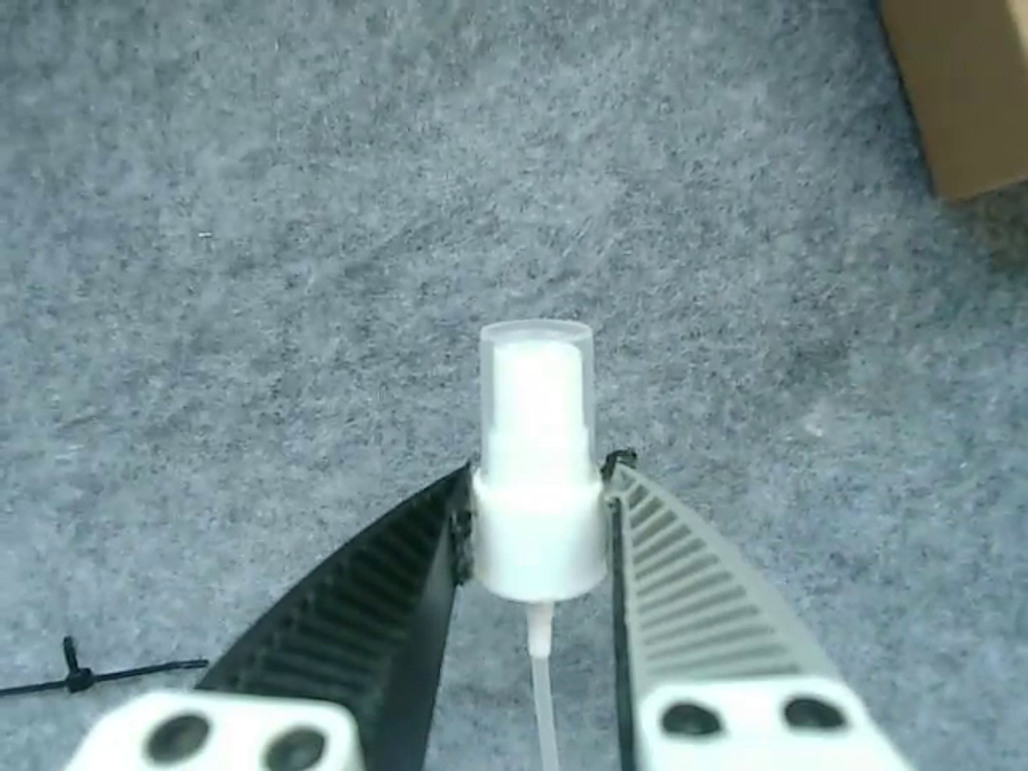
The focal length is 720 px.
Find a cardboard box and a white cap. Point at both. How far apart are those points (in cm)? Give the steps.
Cardboard box: pixel (961, 48), depth ≈ 12.7 cm
White cap: pixel (540, 526), depth ≈ 12.1 cm
Offset in the image plane ≈ 11.1 cm
Depth offset = 12.7 − 12.1 = 0.6 cm
Straight-line distance = √(offset in the image plane² + depth offset²) = √(11.1² + 0.6²) = 11.1 cm
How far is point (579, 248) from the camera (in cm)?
16.4
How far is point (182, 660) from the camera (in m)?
0.185
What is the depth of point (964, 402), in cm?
16.0
